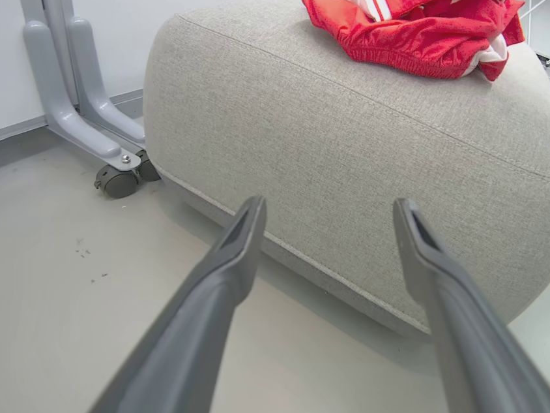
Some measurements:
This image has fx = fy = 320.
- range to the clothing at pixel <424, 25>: 27 cm
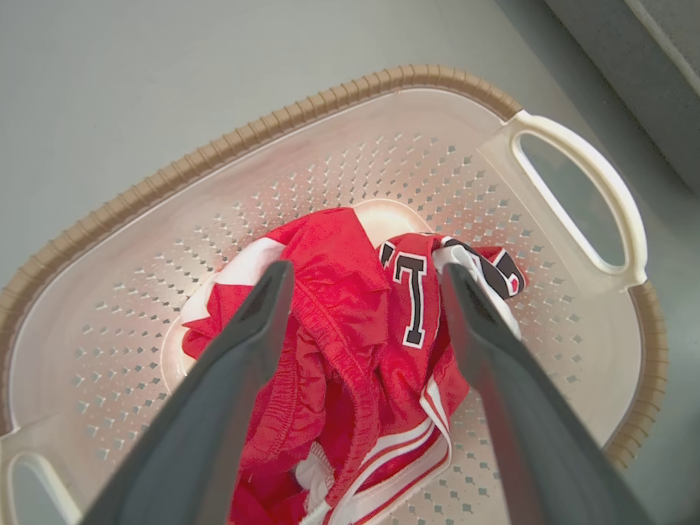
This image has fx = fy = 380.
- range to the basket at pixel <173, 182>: 17 cm
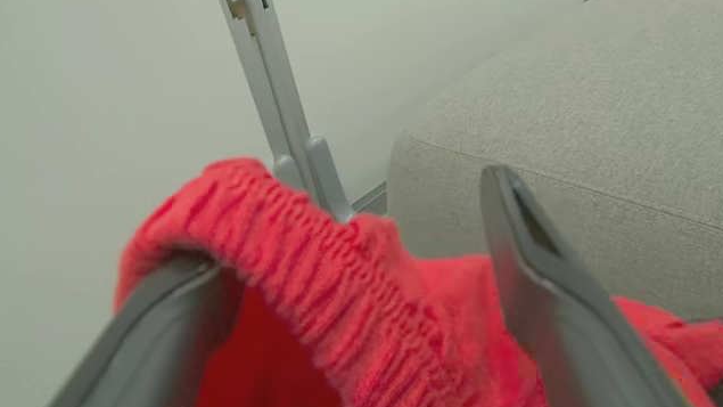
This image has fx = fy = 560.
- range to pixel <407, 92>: 105 cm
